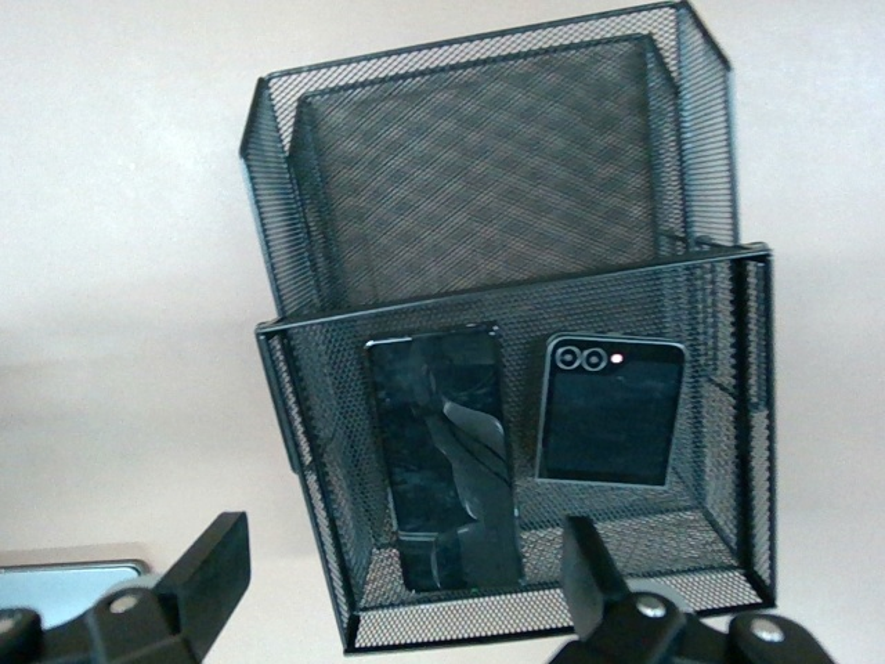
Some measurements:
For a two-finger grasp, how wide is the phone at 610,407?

approximately 69 millimetres

